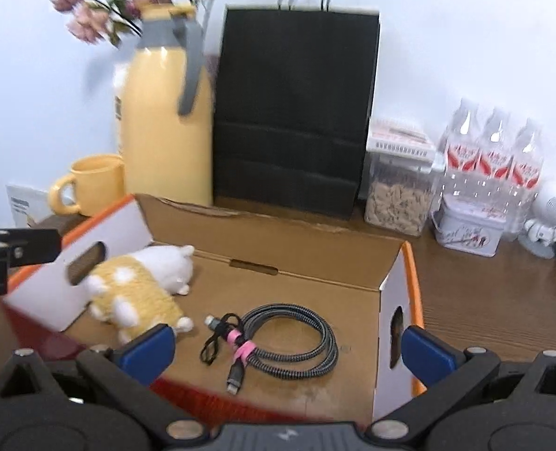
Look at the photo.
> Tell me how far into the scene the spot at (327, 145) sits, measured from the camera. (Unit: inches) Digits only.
20.5
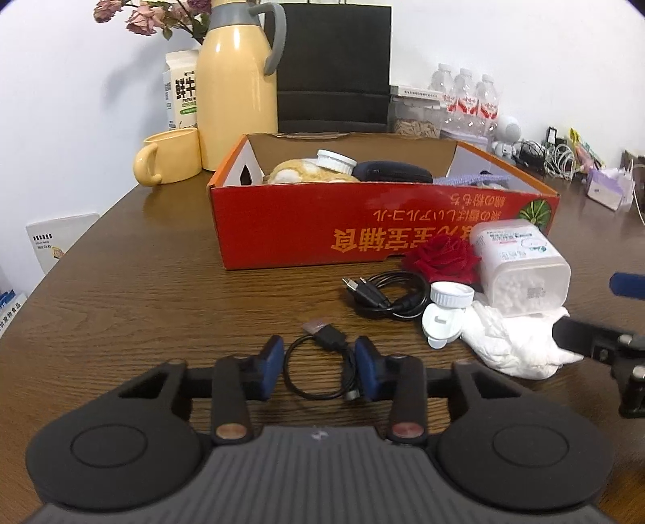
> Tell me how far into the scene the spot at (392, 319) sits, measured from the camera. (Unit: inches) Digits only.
7.7
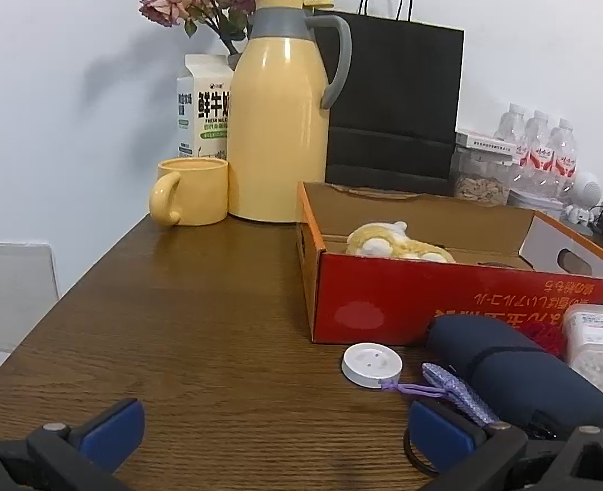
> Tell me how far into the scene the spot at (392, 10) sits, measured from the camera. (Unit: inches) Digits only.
27.0
